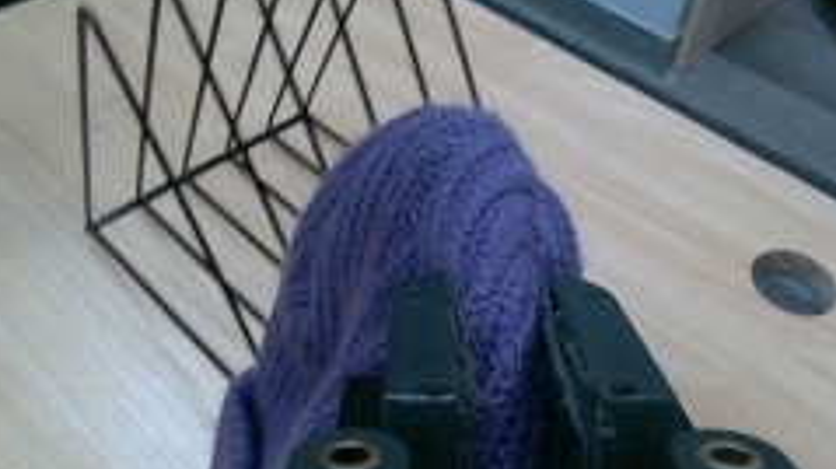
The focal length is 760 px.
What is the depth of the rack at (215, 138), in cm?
51.2
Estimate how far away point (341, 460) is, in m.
0.071
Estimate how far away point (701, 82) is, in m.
1.548
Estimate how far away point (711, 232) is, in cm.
45.4
